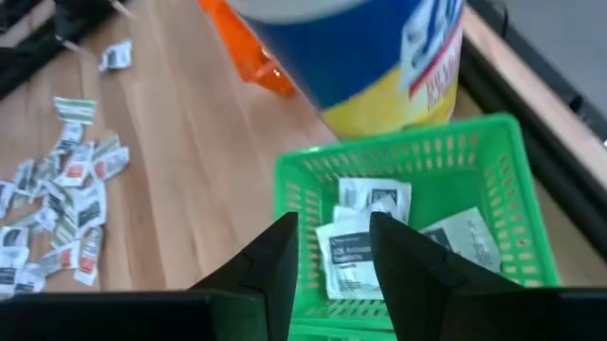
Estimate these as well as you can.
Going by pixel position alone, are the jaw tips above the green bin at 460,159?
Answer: no
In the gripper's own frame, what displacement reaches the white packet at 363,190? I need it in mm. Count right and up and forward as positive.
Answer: [32, -42, 117]
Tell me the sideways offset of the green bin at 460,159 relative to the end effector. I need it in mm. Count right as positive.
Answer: 95
